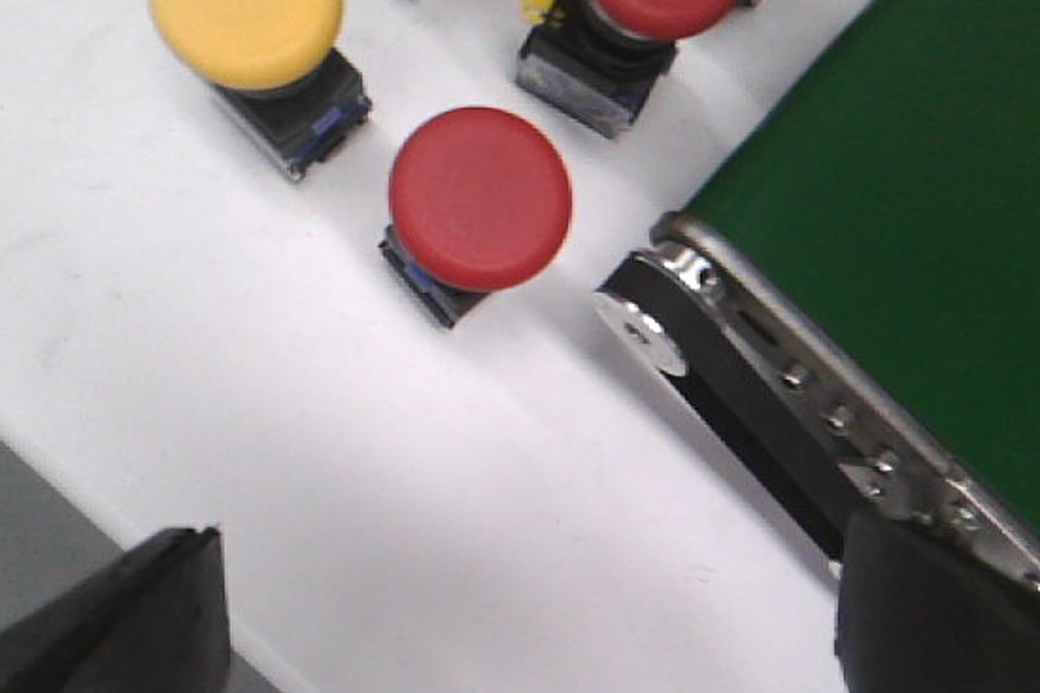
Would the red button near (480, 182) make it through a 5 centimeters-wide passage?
Yes
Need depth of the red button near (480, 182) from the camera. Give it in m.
About 0.190 meters
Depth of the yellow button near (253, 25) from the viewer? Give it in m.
About 0.184 meters
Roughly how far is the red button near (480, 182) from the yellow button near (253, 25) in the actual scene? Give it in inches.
About 2.1 inches
